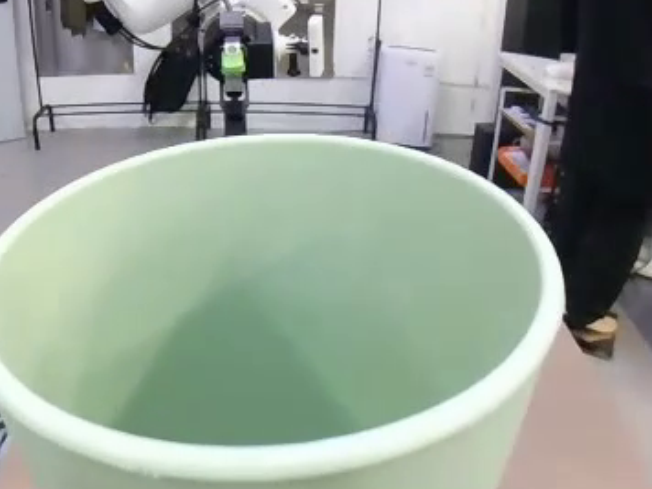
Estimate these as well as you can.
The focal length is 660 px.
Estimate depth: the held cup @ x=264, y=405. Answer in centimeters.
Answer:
13.8
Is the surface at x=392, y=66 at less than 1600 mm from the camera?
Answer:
no
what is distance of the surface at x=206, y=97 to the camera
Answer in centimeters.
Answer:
371.1
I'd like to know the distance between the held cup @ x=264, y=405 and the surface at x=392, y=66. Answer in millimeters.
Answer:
3732
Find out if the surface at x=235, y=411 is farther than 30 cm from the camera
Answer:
no
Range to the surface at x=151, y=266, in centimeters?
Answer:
11.7
